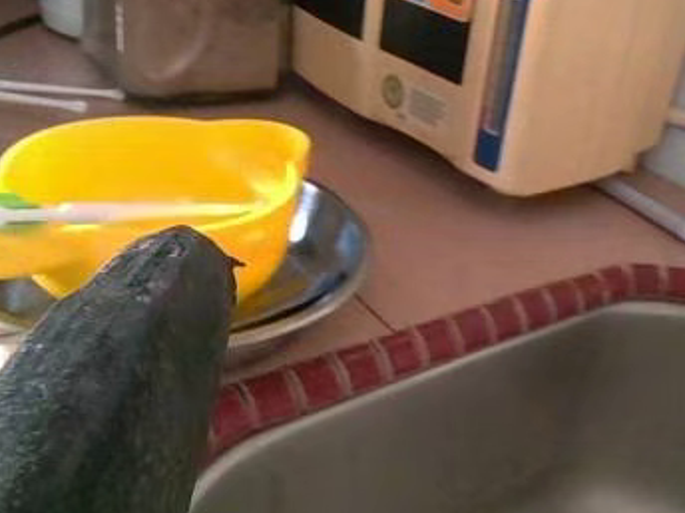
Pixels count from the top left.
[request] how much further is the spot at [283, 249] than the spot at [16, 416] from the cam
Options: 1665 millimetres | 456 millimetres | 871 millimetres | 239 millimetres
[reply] 239 millimetres
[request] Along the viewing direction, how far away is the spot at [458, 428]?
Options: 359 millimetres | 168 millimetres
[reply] 359 millimetres
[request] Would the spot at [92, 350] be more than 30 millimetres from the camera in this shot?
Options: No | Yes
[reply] Yes
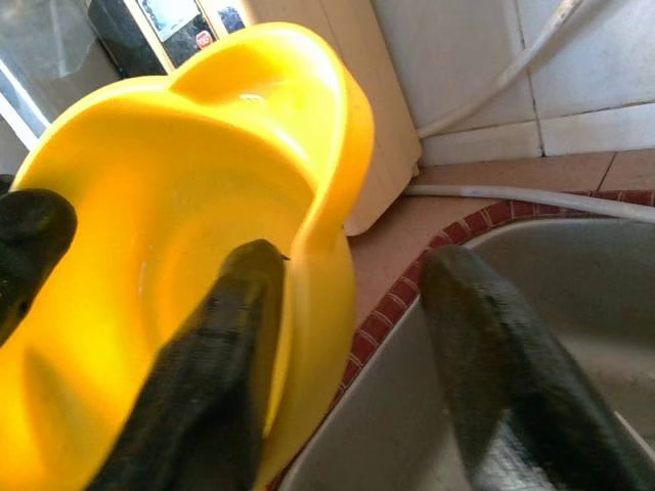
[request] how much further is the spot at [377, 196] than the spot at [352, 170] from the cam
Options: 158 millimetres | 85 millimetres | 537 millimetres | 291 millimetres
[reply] 291 millimetres
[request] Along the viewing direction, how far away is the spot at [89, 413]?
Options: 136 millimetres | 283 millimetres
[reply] 136 millimetres
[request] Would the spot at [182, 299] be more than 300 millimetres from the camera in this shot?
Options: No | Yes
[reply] No
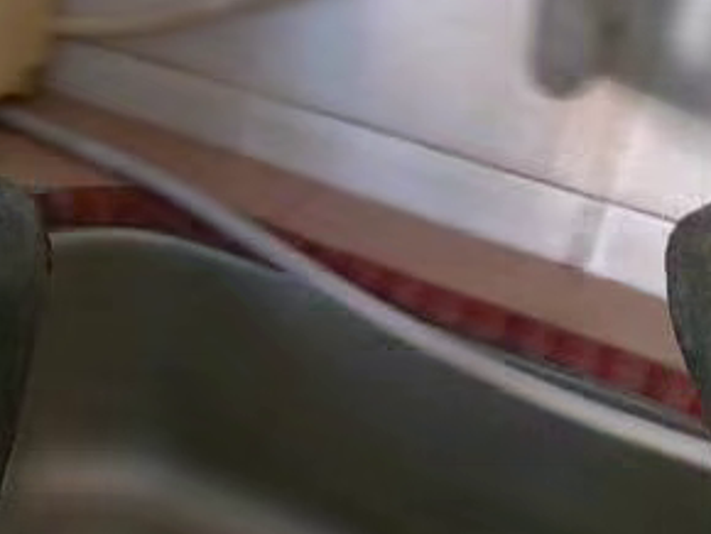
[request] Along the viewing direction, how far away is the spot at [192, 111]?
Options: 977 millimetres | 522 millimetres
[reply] 522 millimetres
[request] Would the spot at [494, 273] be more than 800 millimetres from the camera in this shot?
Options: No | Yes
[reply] No
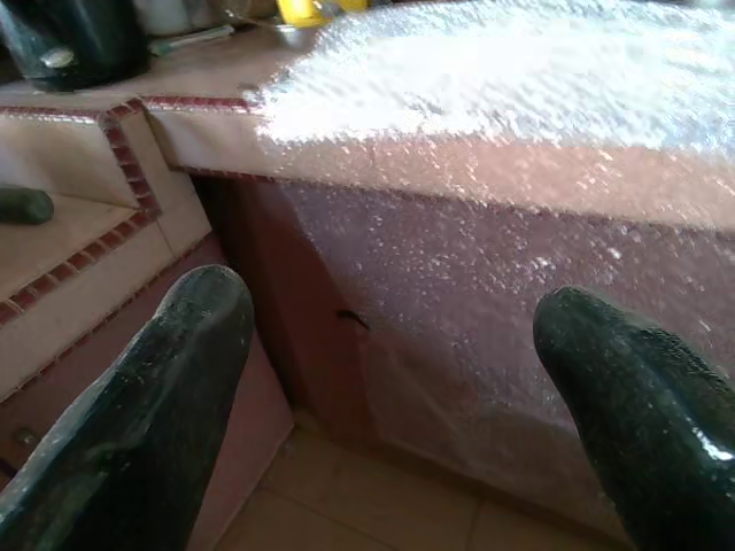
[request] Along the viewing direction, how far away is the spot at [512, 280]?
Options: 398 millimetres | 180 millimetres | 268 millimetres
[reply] 398 millimetres
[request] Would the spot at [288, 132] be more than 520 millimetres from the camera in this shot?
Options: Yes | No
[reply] No
